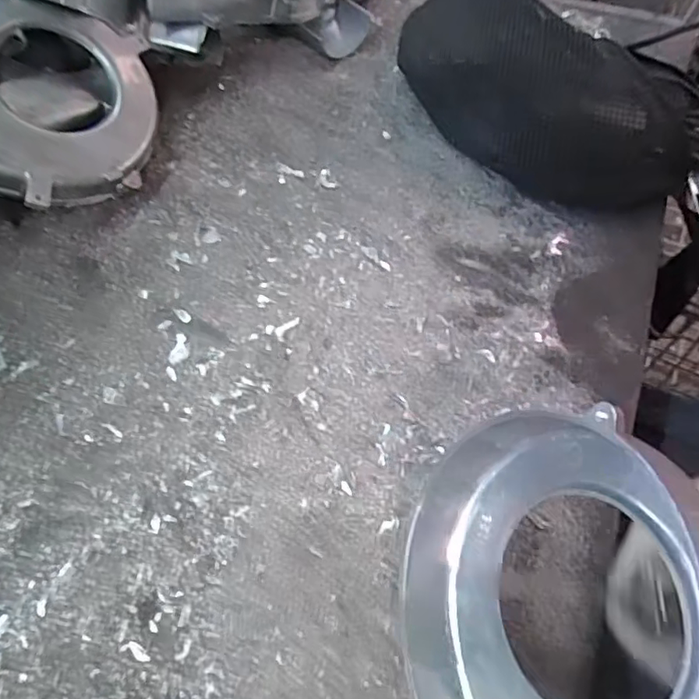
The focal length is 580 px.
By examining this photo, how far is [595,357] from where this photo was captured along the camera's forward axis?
0.371 meters

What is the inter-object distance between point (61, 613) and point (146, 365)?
143 mm

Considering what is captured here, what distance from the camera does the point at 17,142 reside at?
1.182 feet

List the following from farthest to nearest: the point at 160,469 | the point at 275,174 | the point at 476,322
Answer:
the point at 275,174 → the point at 476,322 → the point at 160,469

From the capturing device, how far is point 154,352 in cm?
36.4

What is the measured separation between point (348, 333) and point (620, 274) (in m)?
0.193

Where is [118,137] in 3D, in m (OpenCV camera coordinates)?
(-0.169, -0.156, 0.404)

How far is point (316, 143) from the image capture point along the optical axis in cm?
46.9

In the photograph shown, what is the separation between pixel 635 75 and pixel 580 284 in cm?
16.0

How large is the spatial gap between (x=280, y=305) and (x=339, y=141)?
0.568 feet

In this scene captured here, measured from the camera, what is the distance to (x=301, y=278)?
0.398 m

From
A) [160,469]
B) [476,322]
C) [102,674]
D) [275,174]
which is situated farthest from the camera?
[275,174]

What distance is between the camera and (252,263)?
402mm

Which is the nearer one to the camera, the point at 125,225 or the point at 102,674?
the point at 102,674

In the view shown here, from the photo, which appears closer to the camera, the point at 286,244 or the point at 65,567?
the point at 65,567

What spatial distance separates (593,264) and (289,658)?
31.5 cm

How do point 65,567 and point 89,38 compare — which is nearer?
point 65,567

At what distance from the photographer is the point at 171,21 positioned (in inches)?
17.85

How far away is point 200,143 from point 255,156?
0.050m

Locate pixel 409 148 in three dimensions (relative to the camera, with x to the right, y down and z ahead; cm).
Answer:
(4.8, -16.6, 46.9)

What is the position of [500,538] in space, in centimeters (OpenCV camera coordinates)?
(6.8, 8.5, 27.3)

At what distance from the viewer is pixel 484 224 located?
1.404ft

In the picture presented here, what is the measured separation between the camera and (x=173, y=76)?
512 millimetres
